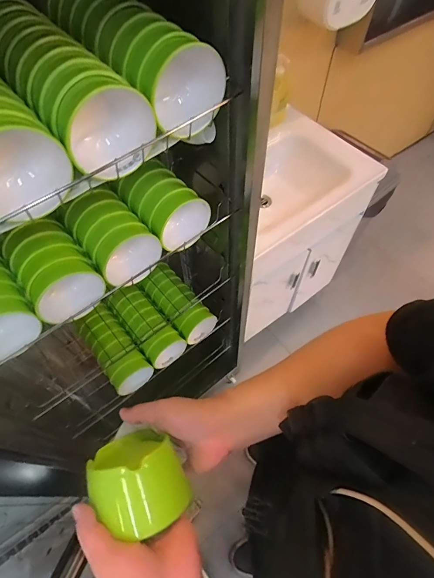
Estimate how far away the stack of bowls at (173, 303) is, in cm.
104.0
